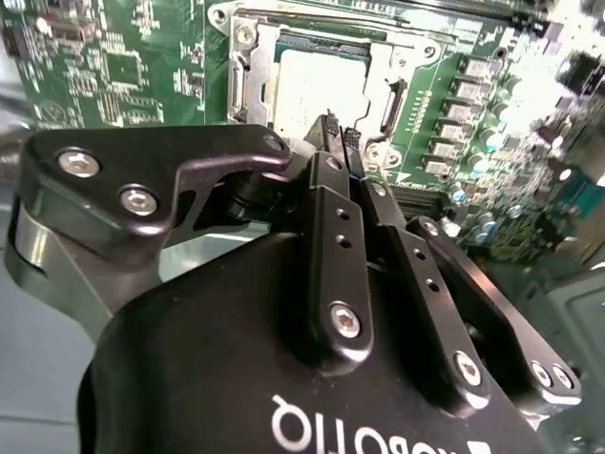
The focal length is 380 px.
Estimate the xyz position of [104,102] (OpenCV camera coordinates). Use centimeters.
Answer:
(-9.9, -6.2, 18.7)

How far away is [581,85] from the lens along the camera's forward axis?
168 millimetres

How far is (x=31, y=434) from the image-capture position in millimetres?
382

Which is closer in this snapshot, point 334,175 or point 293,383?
point 293,383

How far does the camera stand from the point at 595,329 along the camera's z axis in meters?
0.175

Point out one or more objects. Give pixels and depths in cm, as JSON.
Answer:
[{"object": "cpu", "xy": [318, 78], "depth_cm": 17.0}]

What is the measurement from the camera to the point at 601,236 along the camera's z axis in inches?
7.85

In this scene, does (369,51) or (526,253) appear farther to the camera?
(526,253)

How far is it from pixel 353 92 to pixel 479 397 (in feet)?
0.460

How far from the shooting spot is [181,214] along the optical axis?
3.93 inches

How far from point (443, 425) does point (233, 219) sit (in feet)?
0.250

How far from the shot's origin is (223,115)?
0.623 ft

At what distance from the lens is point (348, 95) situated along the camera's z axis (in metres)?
0.175

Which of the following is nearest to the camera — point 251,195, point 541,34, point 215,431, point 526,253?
point 215,431

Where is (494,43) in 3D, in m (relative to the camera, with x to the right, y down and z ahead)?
(0.085, -0.081, 0.166)

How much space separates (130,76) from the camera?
0.178 meters

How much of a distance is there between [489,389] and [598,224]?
0.180m

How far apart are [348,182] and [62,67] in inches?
5.94
